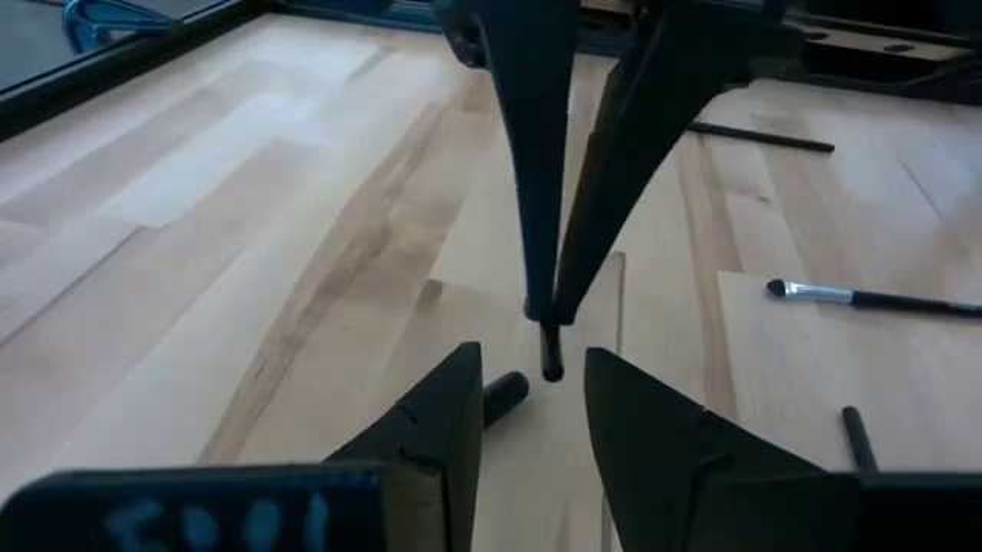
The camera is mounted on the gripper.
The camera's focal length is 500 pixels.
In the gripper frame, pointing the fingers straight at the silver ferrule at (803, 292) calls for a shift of 131 millimeters right and 27 millimeters down.
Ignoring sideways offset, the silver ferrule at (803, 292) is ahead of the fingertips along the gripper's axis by 116 millimeters.
